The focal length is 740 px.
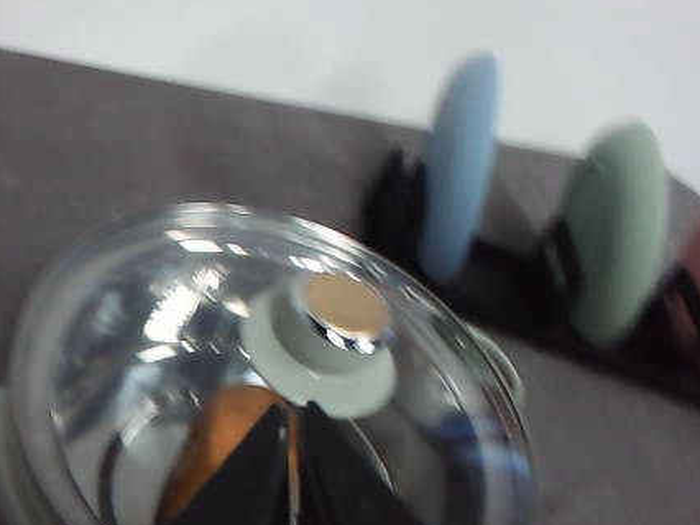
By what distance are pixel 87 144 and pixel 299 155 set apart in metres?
0.226

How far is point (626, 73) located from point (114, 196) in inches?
28.94

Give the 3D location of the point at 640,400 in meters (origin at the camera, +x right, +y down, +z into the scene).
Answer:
(0.263, 0.125, 0.705)

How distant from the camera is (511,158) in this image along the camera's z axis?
1.009 m

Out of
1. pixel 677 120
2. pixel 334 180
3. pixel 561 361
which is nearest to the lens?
pixel 561 361

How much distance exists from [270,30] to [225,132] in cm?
12.8

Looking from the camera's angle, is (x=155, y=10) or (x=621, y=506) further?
(x=155, y=10)

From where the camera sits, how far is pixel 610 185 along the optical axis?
654mm

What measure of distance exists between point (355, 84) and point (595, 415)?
0.461 m

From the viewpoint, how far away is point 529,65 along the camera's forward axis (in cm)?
96.3

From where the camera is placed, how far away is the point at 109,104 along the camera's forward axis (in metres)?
0.712

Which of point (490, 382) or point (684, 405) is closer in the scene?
point (490, 382)

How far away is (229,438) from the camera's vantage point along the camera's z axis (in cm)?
34.8

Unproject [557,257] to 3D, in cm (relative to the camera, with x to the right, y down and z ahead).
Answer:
(19.9, -0.5, 73.2)

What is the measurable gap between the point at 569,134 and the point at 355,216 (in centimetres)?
47.8

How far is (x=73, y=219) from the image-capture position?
57.1cm

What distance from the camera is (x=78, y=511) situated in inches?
10.38

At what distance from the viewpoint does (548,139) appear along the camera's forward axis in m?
1.078

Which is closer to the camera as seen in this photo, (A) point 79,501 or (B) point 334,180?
(A) point 79,501

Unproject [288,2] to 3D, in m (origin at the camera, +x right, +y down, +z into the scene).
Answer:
(-0.065, -0.275, 0.781)

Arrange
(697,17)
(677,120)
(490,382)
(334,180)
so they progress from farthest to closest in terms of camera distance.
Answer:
(677,120)
(697,17)
(334,180)
(490,382)

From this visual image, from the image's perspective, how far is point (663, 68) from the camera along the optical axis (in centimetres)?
104.9

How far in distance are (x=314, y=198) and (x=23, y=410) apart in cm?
48.1
